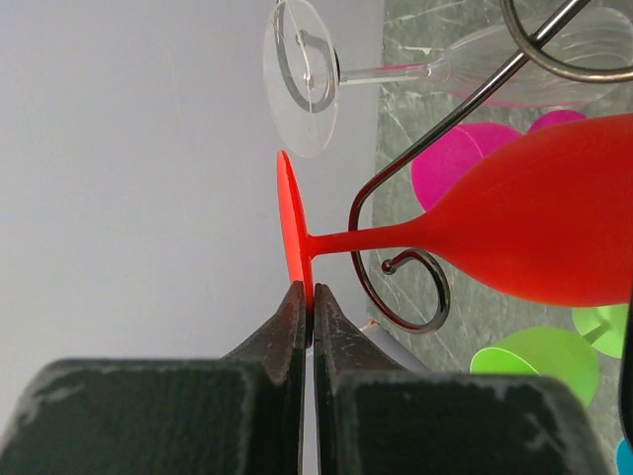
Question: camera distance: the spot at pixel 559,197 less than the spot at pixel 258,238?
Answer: yes

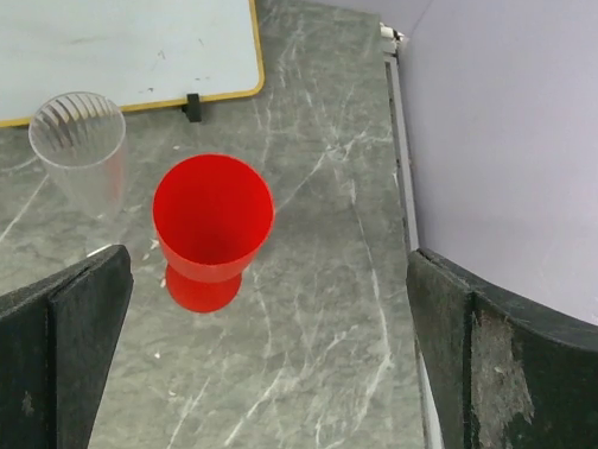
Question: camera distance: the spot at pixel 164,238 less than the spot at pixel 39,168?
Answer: yes

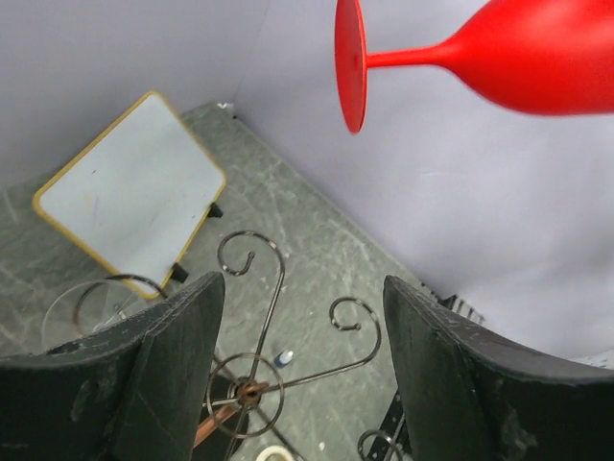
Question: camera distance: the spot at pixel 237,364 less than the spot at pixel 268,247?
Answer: yes

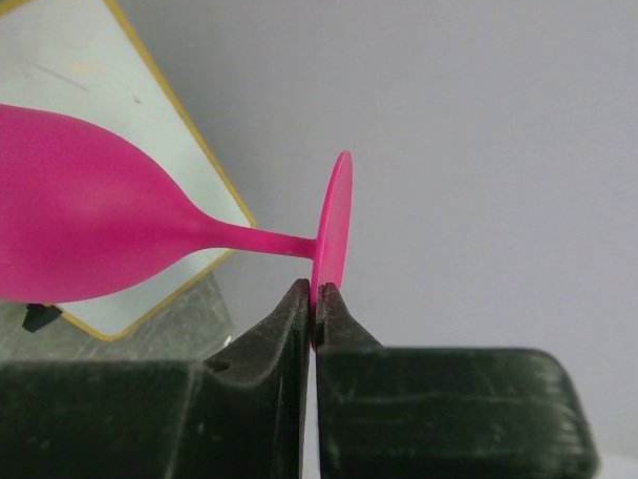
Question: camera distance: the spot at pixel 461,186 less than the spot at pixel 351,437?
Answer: no

